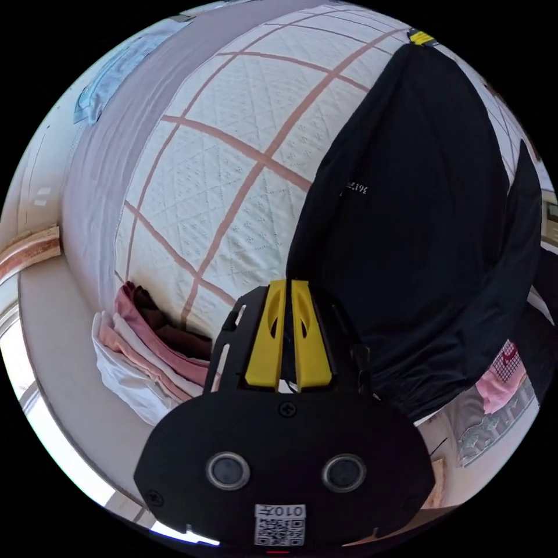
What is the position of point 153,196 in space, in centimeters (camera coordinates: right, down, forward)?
(-23.0, -15.9, 21.5)

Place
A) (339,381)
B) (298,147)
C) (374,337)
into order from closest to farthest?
(339,381)
(298,147)
(374,337)

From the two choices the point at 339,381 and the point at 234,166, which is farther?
the point at 234,166

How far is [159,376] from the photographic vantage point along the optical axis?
21.1 centimetres

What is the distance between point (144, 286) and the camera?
284 mm

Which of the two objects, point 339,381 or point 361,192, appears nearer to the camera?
point 339,381

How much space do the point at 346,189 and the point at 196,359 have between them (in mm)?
346

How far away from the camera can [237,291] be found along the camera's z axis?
23.3 cm

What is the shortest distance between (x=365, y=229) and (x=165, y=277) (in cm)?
32.8

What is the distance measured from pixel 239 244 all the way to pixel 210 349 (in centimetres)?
19.9

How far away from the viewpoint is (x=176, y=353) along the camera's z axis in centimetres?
23.8

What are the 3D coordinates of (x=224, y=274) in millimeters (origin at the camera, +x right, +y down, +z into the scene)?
(-82, -14, 229)

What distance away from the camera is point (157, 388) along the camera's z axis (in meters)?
0.20

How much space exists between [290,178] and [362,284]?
0.510 feet

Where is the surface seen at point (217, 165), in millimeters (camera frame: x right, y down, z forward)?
(-89, -164, 181)

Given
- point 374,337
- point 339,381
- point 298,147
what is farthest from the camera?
point 374,337

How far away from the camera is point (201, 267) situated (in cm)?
23.4

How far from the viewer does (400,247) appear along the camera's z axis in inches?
6.43

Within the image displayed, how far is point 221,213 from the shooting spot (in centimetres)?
20.1

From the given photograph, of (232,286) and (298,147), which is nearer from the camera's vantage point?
(298,147)

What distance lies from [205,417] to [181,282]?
0.860 ft

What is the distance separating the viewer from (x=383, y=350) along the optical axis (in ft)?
0.66

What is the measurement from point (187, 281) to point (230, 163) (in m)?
0.20
